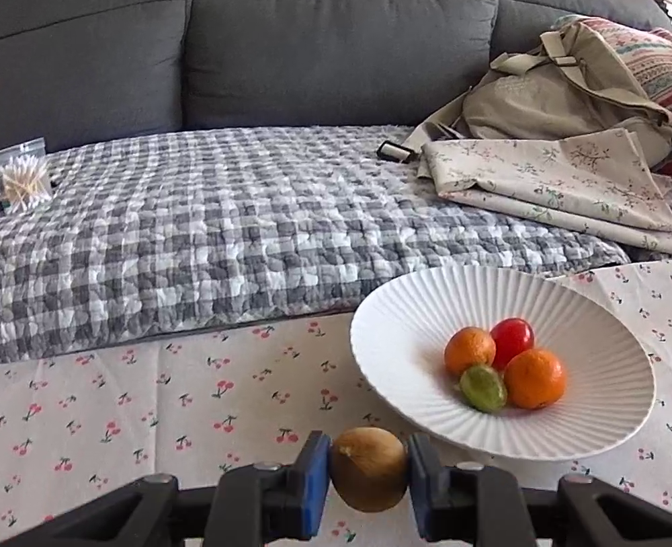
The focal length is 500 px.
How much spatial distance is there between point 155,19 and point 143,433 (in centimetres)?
79.2

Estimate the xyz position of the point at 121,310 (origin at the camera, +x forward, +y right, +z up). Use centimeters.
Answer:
(39.3, -18.0, -2.8)

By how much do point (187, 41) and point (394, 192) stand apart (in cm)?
58.7

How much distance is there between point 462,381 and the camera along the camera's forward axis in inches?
12.36

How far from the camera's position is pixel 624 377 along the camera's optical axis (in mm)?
302

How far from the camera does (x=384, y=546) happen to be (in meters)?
0.235

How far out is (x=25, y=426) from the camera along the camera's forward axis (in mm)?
308

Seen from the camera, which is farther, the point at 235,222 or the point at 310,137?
the point at 310,137

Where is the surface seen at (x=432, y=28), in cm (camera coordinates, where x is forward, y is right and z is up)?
(84.8, 17.1, 46.3)

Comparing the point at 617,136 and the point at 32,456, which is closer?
the point at 32,456

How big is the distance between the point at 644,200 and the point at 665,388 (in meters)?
0.303

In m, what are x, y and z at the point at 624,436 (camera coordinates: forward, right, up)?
(0.239, 0.164, -0.090)

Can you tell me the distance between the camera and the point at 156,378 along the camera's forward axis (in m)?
0.357

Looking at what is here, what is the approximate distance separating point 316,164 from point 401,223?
19.9 centimetres

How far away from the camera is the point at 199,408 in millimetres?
331

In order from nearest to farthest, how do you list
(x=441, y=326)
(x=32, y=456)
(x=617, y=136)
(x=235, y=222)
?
(x=32, y=456)
(x=441, y=326)
(x=235, y=222)
(x=617, y=136)

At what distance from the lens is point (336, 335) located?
0.397 m

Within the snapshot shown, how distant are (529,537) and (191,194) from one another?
492 millimetres

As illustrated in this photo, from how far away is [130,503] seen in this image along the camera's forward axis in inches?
3.27

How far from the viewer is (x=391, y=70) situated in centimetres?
84.4

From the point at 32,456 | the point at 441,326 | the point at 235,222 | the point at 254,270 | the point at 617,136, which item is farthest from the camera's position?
the point at 617,136

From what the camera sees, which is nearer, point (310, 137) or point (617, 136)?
point (617, 136)

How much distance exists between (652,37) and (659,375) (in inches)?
28.72
